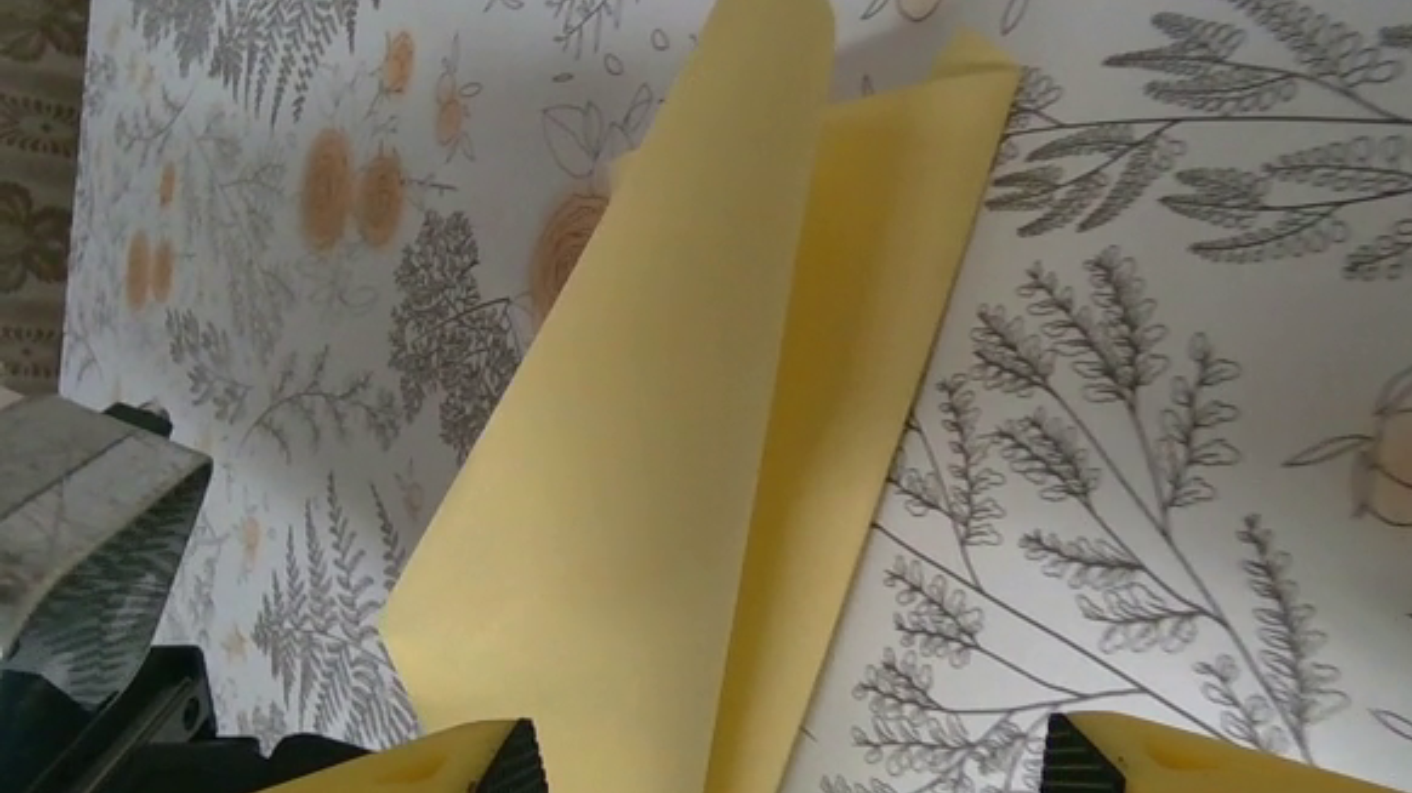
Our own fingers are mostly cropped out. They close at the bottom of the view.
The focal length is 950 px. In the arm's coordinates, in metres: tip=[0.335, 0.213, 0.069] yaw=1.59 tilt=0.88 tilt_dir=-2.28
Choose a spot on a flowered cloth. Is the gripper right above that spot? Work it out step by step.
Flowered cloth: pixel (1214, 377)
Where the gripper would land: (1057, 674)
Gap right in the picture ≈ 0.024 m
Gap up in the picture ≈ 0.041 m
Picture right, in the arm's axes = (cos(yaw), sin(yaw)) = (cos(1.59), sin(1.59)) = (-0.019, 1.000)
Picture up, in the arm's axes = (-sin(yaw), cos(yaw)) = (-1.000, -0.019)
Move = gap right × picture right + gap up × picture up = 0.024 × (-0.019, 1.000) + 0.041 × (-1.000, -0.019) = (-0.041, 0.023) m
Target = tip + move = (0.335, 0.213) + (-0.041, 0.023) = (0.294, 0.236) m
Distance to move = √((-0.041)² + 0.023²) = 0.047 m
Lined up (within 0.02 m)? 0.047 ≥ 0.02, so no
